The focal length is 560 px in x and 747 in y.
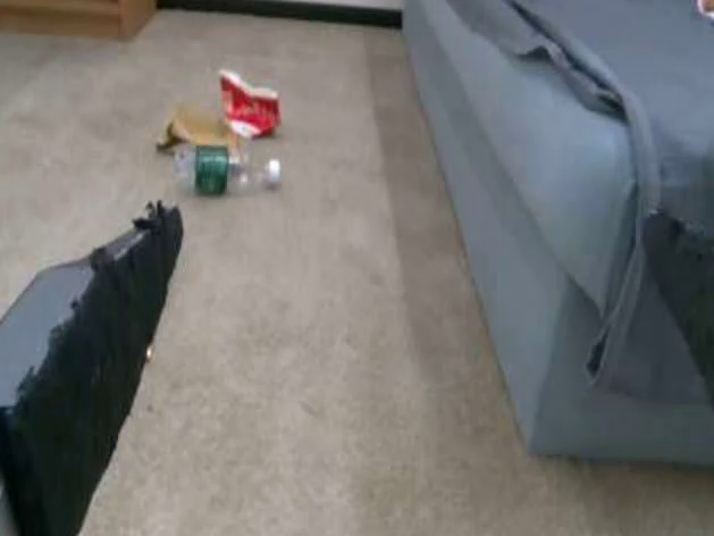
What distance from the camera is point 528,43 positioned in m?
0.584

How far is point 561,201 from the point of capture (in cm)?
49.4

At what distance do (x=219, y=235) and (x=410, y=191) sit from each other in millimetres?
366

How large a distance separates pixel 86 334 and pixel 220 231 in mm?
836

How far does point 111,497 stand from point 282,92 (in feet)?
3.091

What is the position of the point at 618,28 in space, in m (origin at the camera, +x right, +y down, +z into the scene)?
(0.313, -0.216, 0.645)

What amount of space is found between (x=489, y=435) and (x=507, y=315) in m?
0.115

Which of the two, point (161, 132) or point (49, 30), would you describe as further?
point (49, 30)

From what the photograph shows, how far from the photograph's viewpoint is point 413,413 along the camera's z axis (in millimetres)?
657

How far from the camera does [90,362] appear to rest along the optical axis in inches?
3.15

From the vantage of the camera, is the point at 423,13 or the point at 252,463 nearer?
the point at 252,463

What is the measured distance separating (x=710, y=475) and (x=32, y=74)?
4.732 feet

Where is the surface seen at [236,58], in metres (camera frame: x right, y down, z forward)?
(-0.329, -0.432, 1.496)

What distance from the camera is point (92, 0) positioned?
1.541 meters

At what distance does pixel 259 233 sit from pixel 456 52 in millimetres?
389

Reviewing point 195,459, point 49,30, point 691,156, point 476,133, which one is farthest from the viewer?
point 49,30

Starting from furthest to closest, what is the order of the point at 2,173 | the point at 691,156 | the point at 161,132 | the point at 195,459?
the point at 161,132, the point at 2,173, the point at 195,459, the point at 691,156

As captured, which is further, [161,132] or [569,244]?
[161,132]

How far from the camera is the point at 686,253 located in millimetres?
107

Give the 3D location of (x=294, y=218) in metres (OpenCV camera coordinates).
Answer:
(-0.106, -0.064, 0.942)

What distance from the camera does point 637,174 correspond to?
425mm

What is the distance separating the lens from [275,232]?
2.961 feet

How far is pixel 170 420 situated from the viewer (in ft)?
2.025
